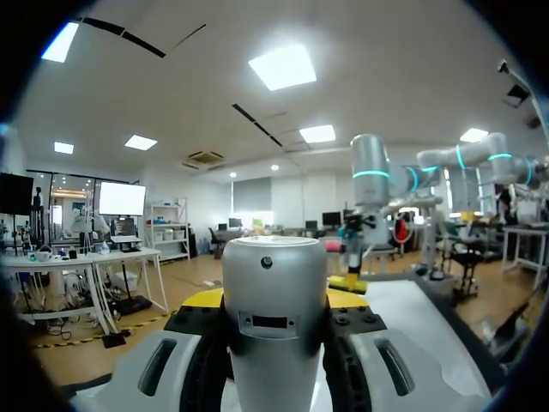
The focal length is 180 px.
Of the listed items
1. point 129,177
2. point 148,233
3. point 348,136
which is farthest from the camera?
point 129,177

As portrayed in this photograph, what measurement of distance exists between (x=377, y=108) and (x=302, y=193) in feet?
10.392

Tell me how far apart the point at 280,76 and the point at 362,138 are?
1759 mm

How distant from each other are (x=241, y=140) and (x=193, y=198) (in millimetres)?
2644

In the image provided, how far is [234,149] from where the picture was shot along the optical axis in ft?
12.438

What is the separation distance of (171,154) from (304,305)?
4399mm

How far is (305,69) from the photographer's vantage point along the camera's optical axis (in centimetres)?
146.3

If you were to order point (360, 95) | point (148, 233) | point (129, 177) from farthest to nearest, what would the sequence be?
point (129, 177), point (148, 233), point (360, 95)

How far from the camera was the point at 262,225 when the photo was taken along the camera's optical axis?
2.574 metres

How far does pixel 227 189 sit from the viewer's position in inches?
238.41

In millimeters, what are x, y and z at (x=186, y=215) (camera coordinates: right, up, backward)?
(-2538, -95, -4562)

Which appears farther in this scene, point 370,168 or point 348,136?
point 348,136

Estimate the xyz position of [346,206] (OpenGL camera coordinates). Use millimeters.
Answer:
(1799, 158, -4566)

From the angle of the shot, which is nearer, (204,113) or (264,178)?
(204,113)

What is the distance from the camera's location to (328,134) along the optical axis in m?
3.155

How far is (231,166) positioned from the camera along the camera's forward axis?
15.348 ft

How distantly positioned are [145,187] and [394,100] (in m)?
3.542

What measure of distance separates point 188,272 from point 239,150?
2858 millimetres

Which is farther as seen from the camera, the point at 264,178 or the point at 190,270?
the point at 264,178

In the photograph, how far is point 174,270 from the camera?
3.188m

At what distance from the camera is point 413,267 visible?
1.890 m

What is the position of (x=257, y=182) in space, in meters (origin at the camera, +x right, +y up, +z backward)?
(-0.645, 0.925, -5.534)

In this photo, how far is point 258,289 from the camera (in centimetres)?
6.9
